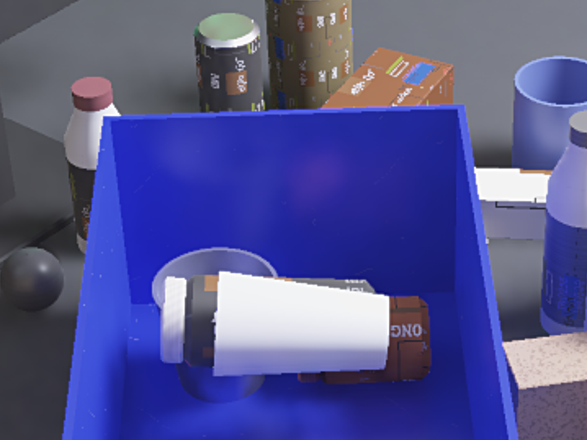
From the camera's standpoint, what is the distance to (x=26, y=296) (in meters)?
1.438

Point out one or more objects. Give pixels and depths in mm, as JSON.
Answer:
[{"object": "box", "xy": [560, 409], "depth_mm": 1239}, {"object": "ball", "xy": [31, 278], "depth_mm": 1435}, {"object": "bottle", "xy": [578, 220], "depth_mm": 1344}]

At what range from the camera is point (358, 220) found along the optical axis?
1421 mm

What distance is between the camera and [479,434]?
1273 millimetres

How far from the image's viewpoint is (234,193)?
140.6 centimetres

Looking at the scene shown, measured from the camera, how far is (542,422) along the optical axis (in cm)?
124.3
